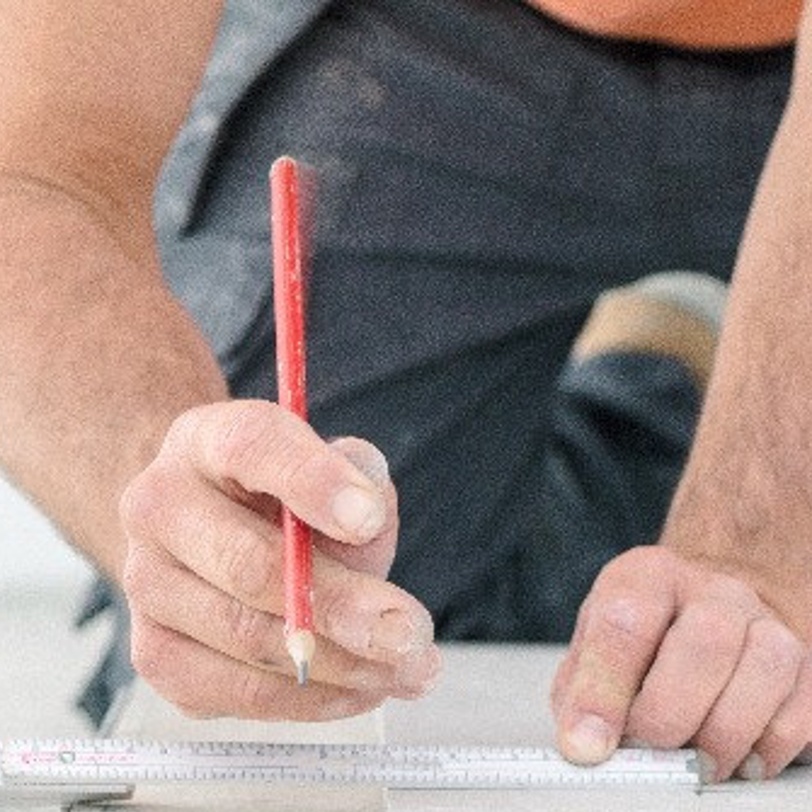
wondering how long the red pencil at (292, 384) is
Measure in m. The physical length of the red pencil at (292, 384) comes to roughly 0.173 m.
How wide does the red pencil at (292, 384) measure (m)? The physical width of the red pencil at (292, 384) comes out to 0.007 m.
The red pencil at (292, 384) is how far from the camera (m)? The camera is separated from the red pencil at (292, 384) by 1.081 m.
